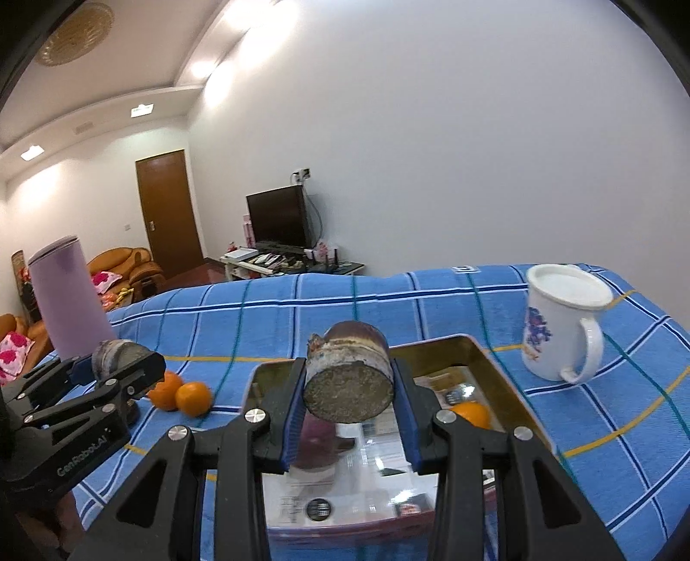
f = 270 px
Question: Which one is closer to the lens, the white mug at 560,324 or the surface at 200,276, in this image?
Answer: The white mug at 560,324

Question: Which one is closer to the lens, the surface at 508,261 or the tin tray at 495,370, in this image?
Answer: The tin tray at 495,370

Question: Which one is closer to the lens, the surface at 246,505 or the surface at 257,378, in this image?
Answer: The surface at 246,505

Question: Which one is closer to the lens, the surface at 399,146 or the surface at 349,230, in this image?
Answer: The surface at 399,146

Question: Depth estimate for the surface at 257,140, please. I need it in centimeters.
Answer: About 197.2cm

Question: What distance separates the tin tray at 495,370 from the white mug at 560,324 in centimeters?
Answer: About 8.0cm

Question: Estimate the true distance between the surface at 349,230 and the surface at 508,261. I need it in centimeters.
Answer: About 97.6cm

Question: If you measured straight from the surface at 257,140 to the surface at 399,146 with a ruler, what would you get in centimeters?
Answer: About 147.6cm

